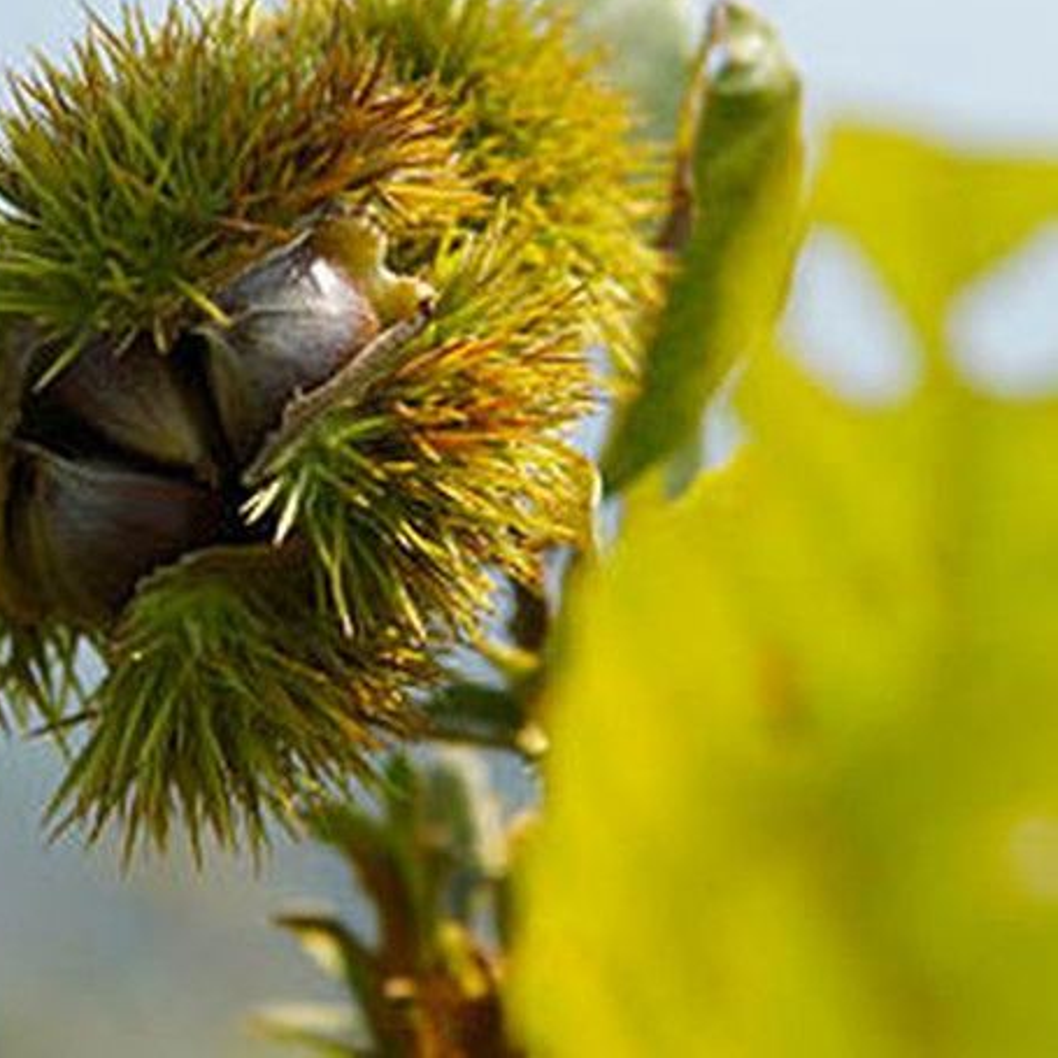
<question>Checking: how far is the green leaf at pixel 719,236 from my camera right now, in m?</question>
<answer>0.364 m</answer>
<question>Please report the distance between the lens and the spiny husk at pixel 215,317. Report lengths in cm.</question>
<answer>33.5 cm</answer>
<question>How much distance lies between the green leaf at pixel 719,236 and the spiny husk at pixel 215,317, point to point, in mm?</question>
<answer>53 mm</answer>
